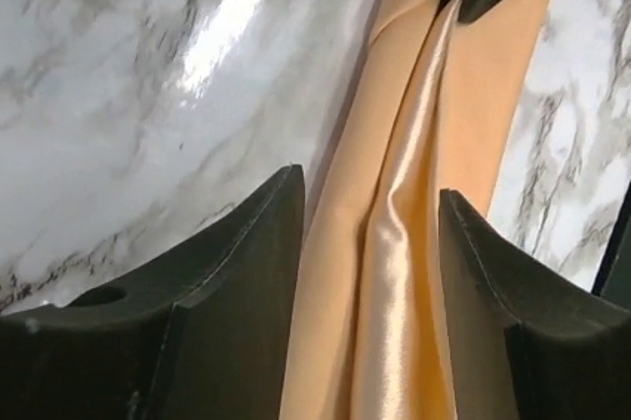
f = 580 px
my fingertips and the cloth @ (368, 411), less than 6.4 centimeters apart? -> Nope.
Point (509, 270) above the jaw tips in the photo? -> Nope.
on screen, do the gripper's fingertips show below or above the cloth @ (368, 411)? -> Above.
